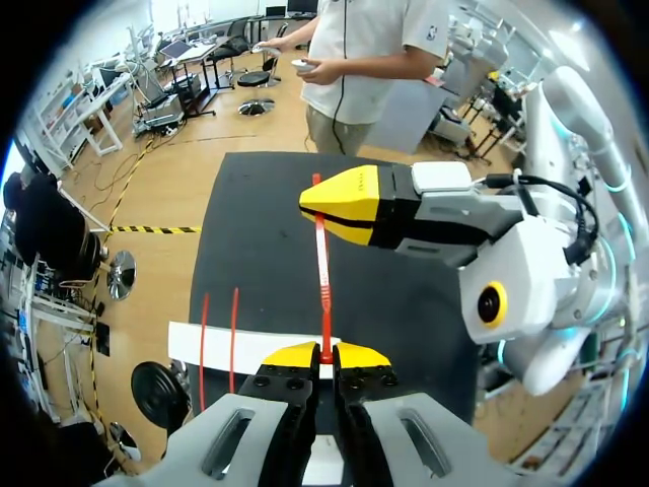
How far away does the spot at column 290, row 180 sit from the point where this was shot?
Answer: Estimated at 0.514 meters.
what is distance of the spot at column 247, row 75 to the camera
Answer: 1.367 meters.
Could you estimate how far the spot at column 457, row 300 is from the camera?
Answer: It's about 0.461 meters away.
closer one? the spot at column 223, row 270 / the spot at column 344, row 86
Answer: The closer one is the spot at column 223, row 270.
